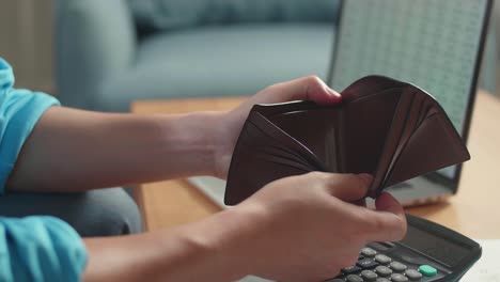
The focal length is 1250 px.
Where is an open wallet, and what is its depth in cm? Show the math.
Location: (346, 138)
Opposite edges: (233, 153), (451, 125)
Size in the image = √((451 − 233)² + (153 − 125)²) = 220 px
Real size ≈ 18.0 cm
Depth = focal length × real size / size in the image = 1250 × 18.0 / 220 = 102.3 cm
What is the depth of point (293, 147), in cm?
100.4
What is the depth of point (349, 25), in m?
1.44
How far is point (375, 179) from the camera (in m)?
1.00
